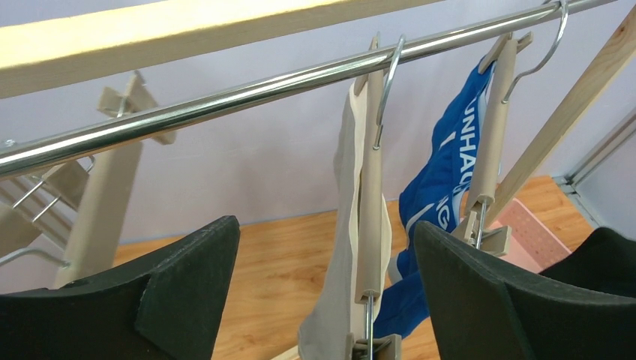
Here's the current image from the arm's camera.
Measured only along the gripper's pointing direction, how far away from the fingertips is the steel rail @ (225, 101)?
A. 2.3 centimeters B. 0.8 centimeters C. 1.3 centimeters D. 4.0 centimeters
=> A. 2.3 centimeters
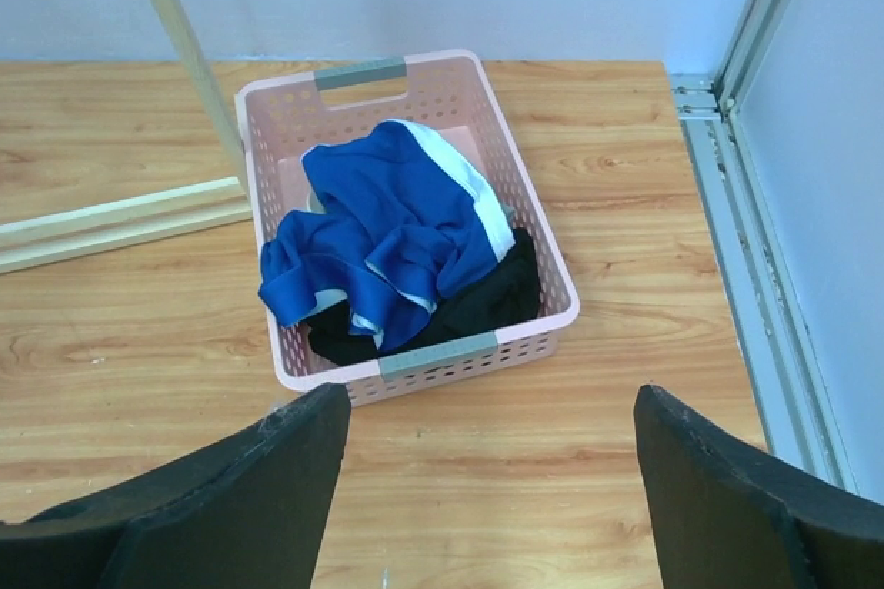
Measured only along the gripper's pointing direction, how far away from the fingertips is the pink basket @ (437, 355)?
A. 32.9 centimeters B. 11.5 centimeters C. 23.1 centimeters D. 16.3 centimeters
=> D. 16.3 centimeters
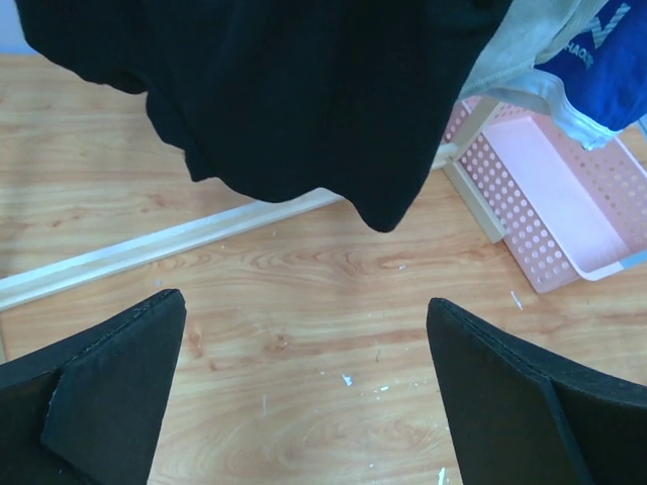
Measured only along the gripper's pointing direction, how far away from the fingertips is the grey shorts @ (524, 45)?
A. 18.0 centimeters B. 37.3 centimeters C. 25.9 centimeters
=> A. 18.0 centimeters
